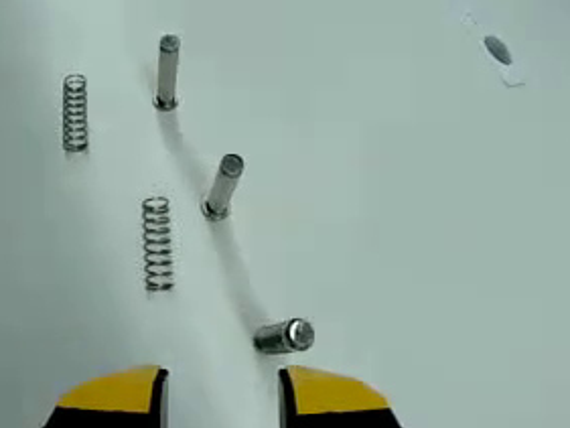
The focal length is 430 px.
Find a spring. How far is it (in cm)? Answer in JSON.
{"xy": [157, 209], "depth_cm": 24.4}
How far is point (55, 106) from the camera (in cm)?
26.9
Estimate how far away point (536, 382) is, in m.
0.229
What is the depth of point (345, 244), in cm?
25.8
